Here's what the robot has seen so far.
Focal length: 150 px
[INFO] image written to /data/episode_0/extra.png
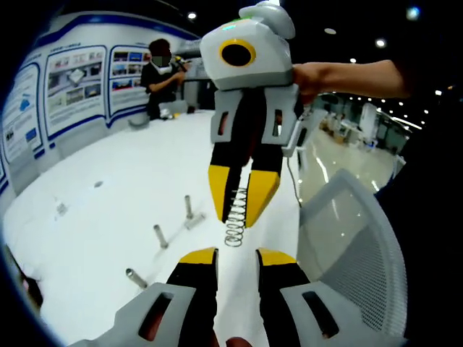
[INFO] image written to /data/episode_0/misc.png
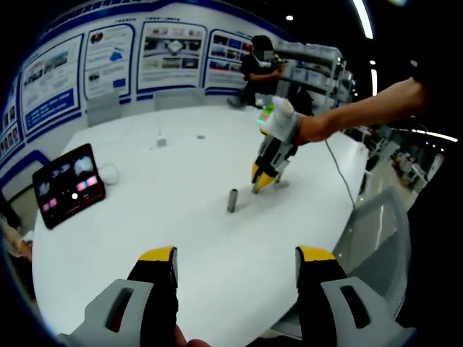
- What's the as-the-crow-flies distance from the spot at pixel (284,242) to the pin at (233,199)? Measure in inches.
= 5.4
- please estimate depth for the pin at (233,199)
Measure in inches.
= 11.9
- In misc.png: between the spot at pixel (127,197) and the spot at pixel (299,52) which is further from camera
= spot at pixel (299,52)
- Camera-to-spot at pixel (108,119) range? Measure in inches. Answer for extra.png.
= 60.3
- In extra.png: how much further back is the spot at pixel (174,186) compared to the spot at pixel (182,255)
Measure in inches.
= 6.7
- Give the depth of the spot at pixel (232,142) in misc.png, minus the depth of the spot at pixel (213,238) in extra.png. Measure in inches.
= 13.2
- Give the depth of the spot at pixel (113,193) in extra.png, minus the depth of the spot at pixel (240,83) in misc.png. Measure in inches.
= -83.3
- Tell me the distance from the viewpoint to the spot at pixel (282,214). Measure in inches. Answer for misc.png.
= 13.3
